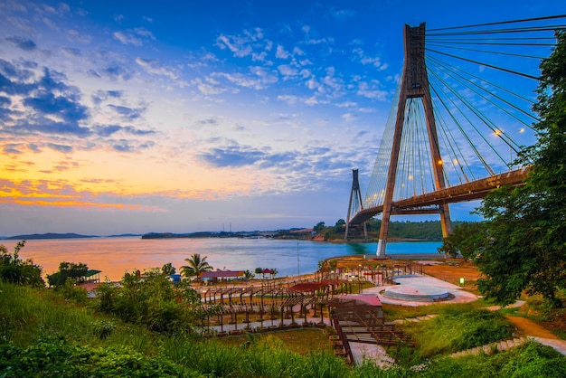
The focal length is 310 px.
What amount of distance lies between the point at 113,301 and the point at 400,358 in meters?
9.40

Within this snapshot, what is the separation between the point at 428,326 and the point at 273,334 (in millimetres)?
7274

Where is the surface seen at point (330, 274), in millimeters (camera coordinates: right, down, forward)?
(5401, 9722, 35781)

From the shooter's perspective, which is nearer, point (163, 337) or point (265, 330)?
point (163, 337)

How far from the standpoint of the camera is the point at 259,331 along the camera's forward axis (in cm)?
1612

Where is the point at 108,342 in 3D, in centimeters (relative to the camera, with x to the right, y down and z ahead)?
(-308, 271, 556)

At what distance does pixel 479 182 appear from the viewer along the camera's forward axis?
92.1 ft

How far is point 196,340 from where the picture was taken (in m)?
8.39

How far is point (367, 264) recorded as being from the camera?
4556cm

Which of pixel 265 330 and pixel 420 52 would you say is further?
pixel 420 52

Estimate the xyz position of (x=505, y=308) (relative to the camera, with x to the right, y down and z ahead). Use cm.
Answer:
(1074, 577, 1515)

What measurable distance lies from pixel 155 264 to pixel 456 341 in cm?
7299

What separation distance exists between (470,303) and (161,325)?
52.9 ft

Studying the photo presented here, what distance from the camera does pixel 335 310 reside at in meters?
15.1

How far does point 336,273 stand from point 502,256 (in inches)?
1151

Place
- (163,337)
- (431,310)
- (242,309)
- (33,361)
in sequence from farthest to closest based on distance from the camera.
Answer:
(242,309), (431,310), (163,337), (33,361)

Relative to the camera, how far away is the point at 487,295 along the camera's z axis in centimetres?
1141

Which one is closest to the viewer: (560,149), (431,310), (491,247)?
(560,149)

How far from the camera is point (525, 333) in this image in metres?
10.4

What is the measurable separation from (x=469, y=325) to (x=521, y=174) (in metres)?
15.6

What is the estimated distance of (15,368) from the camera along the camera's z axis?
337 cm

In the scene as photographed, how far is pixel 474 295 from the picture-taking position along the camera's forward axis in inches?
870

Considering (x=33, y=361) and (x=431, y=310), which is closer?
(x=33, y=361)
